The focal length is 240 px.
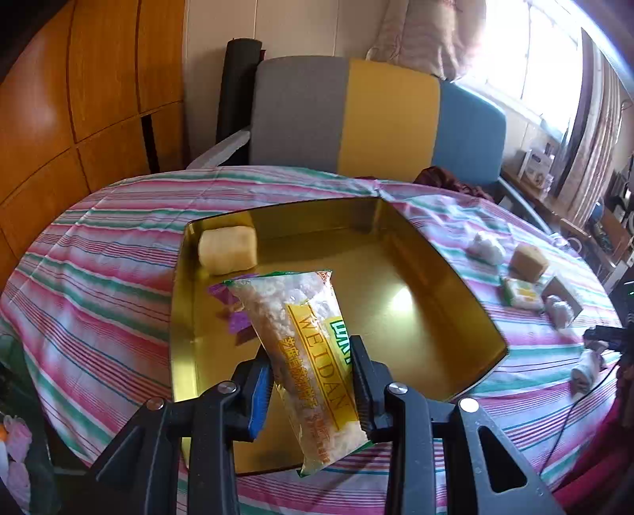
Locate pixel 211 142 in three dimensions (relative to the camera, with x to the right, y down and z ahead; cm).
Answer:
(-55.9, -75.2, 113.0)

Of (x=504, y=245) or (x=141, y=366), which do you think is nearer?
(x=141, y=366)

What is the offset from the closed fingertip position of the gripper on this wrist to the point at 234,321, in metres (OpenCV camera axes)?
(-0.070, 0.006, 0.081)

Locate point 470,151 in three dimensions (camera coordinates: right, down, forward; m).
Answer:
(0.672, -0.530, 0.765)

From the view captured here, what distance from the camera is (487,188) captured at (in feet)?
2.740

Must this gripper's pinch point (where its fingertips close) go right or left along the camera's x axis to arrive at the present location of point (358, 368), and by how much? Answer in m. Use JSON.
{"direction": "right", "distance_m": 0.019}

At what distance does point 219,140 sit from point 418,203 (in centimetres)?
96.1

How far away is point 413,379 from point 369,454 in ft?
0.273

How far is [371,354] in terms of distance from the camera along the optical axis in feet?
0.717

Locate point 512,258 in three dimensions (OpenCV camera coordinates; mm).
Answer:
(371, -35, 337)

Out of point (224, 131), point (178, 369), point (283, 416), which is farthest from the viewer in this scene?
point (224, 131)

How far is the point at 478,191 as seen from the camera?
1.952 feet

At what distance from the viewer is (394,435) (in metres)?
0.060

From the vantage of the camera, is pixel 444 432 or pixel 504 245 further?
pixel 504 245

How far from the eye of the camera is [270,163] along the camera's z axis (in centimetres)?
92.5

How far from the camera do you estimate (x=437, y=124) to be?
736mm

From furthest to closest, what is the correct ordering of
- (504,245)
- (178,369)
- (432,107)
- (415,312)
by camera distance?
(432,107) → (504,245) → (415,312) → (178,369)

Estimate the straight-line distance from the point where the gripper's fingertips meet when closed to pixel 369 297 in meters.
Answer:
0.151

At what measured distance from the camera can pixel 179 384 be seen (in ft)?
0.469

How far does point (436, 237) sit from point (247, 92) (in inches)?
38.79

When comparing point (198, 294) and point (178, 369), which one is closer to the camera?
point (178, 369)

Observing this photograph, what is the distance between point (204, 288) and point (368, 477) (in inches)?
9.80

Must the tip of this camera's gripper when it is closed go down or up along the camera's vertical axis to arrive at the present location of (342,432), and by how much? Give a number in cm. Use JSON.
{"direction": "down", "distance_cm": 3.5}

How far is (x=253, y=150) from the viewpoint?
0.899 metres

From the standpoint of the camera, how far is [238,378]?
0.083 m

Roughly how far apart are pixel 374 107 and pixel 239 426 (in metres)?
1.005

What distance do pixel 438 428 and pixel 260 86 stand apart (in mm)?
1101
